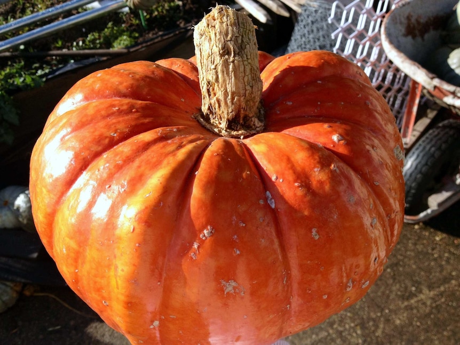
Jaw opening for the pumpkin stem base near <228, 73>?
roughly 1.7 inches

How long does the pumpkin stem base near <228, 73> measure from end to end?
roughly 3.5 inches

